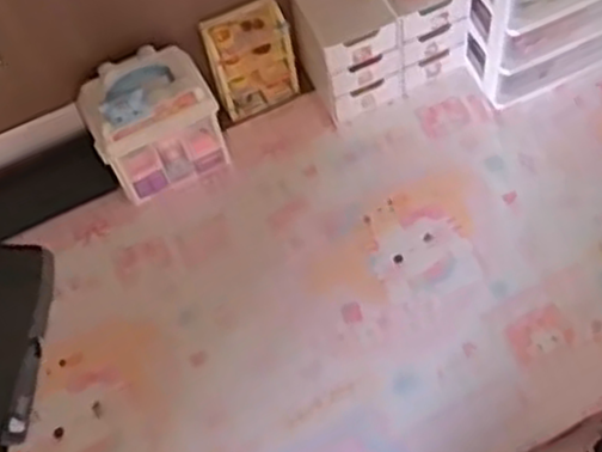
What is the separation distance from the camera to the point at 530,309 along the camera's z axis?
0.814 metres

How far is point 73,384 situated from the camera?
2.723 feet

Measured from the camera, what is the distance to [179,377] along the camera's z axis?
0.826 metres

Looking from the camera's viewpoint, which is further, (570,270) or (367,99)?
(367,99)

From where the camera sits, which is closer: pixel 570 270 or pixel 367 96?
pixel 570 270

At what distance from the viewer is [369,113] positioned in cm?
92.2

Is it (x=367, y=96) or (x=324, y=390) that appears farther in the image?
(x=367, y=96)

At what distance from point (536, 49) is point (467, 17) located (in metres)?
0.080

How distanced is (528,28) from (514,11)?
0.044 metres

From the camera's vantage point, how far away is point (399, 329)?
0.825 metres

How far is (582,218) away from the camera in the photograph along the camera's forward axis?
856 mm

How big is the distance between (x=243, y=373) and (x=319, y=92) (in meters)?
0.305

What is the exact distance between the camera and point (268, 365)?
824mm

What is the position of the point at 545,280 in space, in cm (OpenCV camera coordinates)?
(23.2, 5.2, 82.6)

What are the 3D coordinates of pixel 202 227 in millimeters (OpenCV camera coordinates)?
(-93, 1, 886)

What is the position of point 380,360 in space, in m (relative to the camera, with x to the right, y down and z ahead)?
(0.074, 0.121, 0.815)

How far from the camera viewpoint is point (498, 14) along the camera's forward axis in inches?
31.96

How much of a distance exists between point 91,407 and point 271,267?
0.199 metres

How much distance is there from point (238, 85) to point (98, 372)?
12.02 inches

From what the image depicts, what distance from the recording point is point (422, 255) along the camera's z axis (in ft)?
2.787

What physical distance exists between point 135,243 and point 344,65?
26.4 cm
